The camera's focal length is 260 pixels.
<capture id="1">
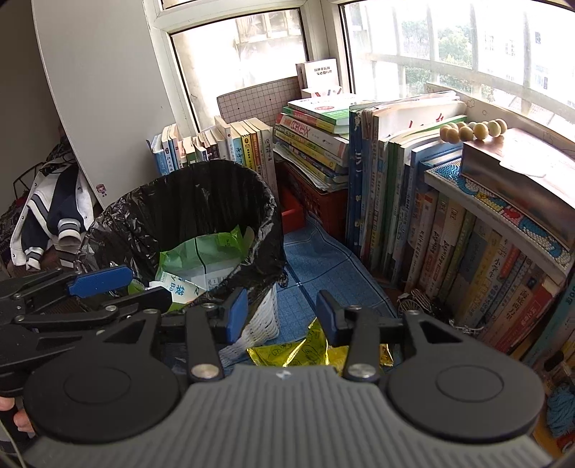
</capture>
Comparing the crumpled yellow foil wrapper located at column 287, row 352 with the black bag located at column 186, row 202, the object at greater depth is the black bag.
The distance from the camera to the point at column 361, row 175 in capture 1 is 0.372 meters.
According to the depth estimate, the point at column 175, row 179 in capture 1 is 0.399 meters from the camera.
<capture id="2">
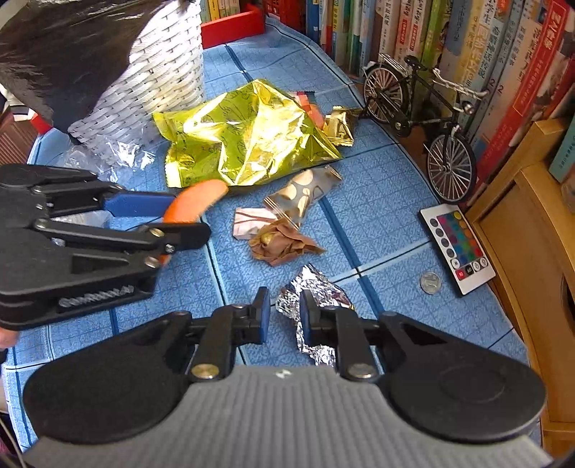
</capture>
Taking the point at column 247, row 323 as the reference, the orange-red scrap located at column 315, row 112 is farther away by 0.178 meters.
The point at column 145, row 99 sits 0.216 meters from the camera.
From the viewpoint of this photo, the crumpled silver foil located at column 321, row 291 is 0.189 meters away.
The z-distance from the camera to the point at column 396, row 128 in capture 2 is 0.236 meters.
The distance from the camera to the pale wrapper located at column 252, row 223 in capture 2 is 0.216 meters.
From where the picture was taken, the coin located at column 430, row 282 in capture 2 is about 0.192 meters away.
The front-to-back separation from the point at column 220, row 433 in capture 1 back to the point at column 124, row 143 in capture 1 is 0.559 meters.
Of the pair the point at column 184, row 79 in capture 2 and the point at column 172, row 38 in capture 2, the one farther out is the point at column 184, row 79 in capture 2.
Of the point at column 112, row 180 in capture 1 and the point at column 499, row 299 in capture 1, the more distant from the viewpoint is the point at column 112, row 180 in capture 1.
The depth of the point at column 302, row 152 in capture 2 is 0.228 meters.
